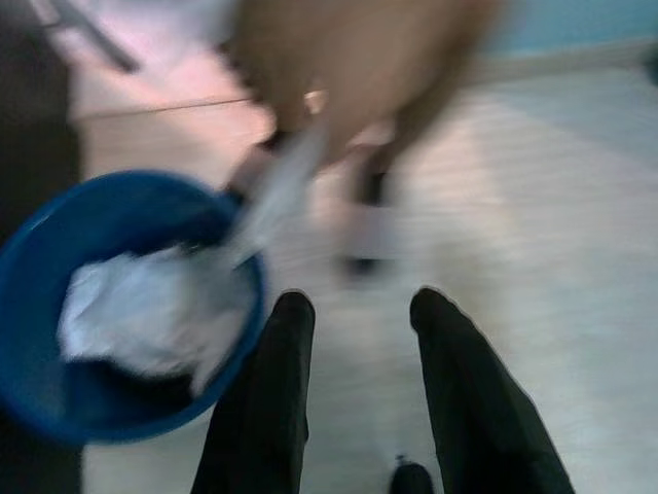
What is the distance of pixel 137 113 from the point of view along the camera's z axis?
761mm

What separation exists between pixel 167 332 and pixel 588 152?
0.815 metres

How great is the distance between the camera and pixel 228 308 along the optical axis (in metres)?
0.533

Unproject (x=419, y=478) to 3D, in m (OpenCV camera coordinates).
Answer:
(0.123, 0.319, 0.574)

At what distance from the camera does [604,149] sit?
0.811m

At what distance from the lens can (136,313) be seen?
0.513 metres

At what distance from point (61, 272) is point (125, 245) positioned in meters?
0.078

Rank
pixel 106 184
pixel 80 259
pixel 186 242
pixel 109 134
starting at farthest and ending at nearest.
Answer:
pixel 109 134 → pixel 186 242 → pixel 80 259 → pixel 106 184

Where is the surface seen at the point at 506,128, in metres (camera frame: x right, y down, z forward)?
(0.340, -0.229, 0.806)

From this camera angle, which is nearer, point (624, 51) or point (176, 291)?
point (176, 291)

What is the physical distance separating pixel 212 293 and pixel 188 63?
0.495 m

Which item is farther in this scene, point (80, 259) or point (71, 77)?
point (71, 77)

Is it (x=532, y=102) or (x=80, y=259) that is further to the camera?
(x=532, y=102)

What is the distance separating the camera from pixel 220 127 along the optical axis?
0.757m

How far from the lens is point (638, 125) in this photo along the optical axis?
828mm

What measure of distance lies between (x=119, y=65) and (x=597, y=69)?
3.123 ft

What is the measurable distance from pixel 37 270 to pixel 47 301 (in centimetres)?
4.9

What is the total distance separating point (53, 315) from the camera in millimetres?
493

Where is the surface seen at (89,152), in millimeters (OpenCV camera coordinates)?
(-429, -167, 741)

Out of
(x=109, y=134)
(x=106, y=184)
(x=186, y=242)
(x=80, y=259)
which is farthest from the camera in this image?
(x=109, y=134)

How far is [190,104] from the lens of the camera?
0.768 meters

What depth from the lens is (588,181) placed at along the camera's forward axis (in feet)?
2.602

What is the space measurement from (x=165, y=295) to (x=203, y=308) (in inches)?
1.94
